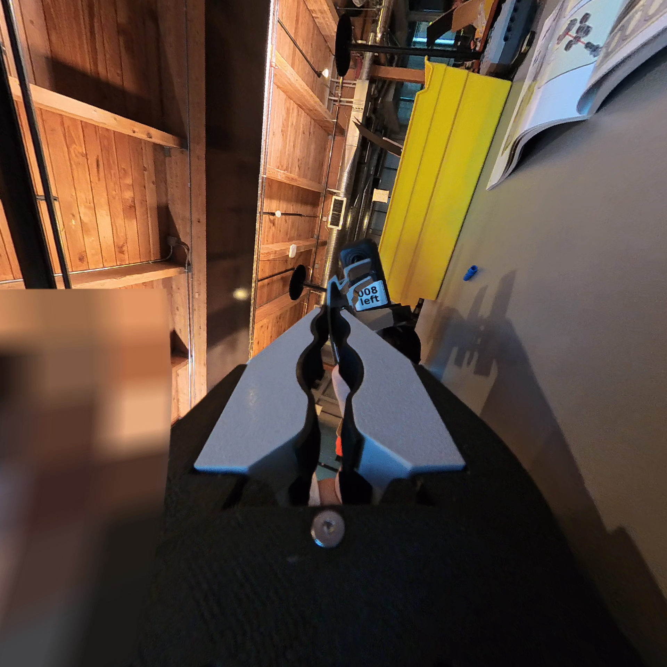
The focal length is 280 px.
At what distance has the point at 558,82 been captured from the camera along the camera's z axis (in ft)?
0.392

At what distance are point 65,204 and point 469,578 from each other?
3209mm

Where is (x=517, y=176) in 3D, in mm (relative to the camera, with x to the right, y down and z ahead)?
(124, -106, 189)

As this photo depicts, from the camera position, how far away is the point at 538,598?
42 millimetres

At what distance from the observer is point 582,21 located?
0.112m

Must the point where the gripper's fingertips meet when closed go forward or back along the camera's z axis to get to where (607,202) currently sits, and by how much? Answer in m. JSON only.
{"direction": "back", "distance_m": 0.069}

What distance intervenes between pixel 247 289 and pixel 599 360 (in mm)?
3372

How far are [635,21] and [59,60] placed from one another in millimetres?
3259

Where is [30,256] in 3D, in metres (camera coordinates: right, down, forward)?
(-1.921, -0.485, 1.773)

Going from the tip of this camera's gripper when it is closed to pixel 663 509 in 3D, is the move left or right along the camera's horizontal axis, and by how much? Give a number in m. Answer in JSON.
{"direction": "right", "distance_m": 0.056}

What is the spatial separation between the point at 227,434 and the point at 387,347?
0.060 m

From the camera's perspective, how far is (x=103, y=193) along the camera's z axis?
2438 mm

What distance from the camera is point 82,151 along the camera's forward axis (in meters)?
2.214

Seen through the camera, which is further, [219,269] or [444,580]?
[219,269]

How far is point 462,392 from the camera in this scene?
168 millimetres

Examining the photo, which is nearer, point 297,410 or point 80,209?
point 297,410

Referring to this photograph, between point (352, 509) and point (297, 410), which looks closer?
point (352, 509)

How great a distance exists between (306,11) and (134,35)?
3572 mm

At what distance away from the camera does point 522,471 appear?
0.206ft

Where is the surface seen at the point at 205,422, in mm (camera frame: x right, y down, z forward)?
(-34, 24, 75)

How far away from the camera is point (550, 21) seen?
21.8 cm

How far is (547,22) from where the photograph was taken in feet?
0.734

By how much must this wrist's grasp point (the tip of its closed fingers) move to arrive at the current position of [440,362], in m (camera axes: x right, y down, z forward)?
(0.101, 0.040, 0.107)

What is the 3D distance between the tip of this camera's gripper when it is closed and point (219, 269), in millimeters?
3409

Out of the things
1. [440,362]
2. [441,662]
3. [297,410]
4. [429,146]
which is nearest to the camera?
[441,662]

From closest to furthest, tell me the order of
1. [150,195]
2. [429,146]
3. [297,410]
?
[297,410] → [429,146] → [150,195]

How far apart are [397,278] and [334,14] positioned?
6520 mm
